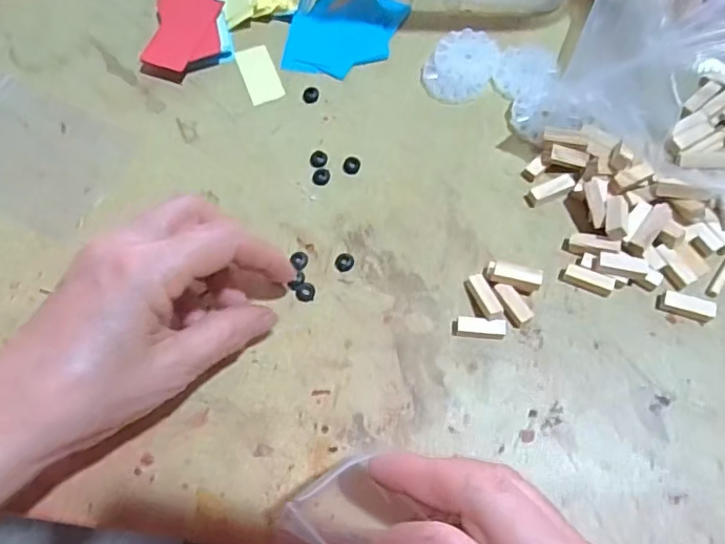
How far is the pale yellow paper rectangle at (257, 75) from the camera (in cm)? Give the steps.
Edges: (249, 48), (270, 101)
Physical span ≈ 3.7 cm
Span in the image = sqrt((270 - 249)^2 + (101 - 48)^2) = 57 px
Focal length ≈ 600 px
Distance = focal length * physical span / span in the image = 600 * 3.7 / 57 = 38.9 cm
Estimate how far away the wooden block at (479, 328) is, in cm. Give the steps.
Edges: (452, 325), (506, 330)
Physical span ≈ 2.8 cm
Span in the image = sqrt((506 - 452)^2 + (330 - 325)^2) = 54 px
Distance = focal length * physical span / span in the image = 600 * 2.8 / 54 = 31.1 cm
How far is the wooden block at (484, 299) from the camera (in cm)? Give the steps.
Edges: (471, 275), (496, 318)
Physical span ≈ 2.6 cm
Span in the image = sqrt((496 - 471)^2 + (318 - 275)^2) = 50 px
Distance = focal length * physical span / span in the image = 600 * 2.6 / 50 = 31.2 cm
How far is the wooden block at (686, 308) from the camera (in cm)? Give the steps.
Edges: (657, 298), (716, 314)
Physical span ≈ 3.1 cm
Span in the image = sqrt((716 - 657)^2 + (314 - 298)^2) = 61 px
Distance = focal length * physical span / span in the image = 600 * 3.1 / 61 = 30.5 cm
